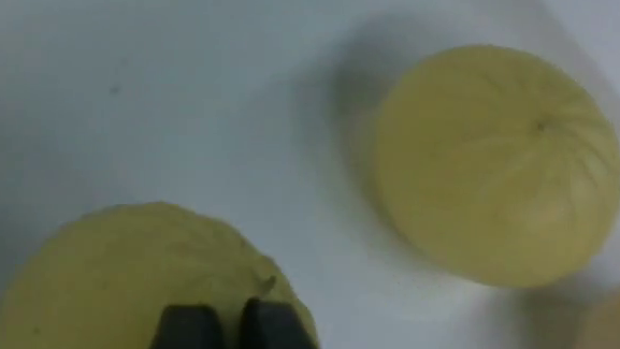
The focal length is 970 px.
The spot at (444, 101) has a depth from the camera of 203 millimeters.
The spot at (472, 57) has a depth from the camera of 204 millimeters.
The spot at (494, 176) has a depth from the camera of 198 millimeters.
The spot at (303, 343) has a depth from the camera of 105 millimeters.
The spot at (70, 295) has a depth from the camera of 122 millimeters.
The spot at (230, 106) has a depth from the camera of 197 millimeters.
